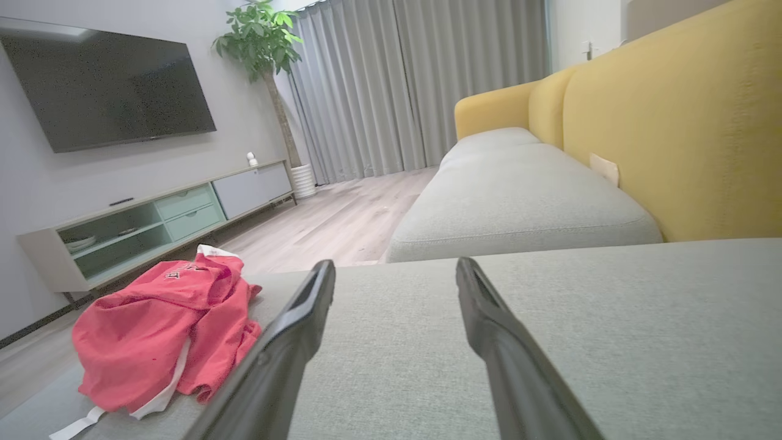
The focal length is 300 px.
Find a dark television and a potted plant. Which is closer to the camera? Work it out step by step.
Dark television: at (110, 86), depth: about 188.7 cm
Potted plant: at (263, 36), depth: about 290.3 cm
Compare the depths: 188.7 < 290.3
Closer: dark television
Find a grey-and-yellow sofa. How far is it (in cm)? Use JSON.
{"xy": [519, 195], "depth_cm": 71.0}
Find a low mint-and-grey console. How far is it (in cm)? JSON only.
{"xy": [153, 227], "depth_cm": 190.5}
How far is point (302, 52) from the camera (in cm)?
364.2
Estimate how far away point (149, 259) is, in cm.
184.3
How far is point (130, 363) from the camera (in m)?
0.291
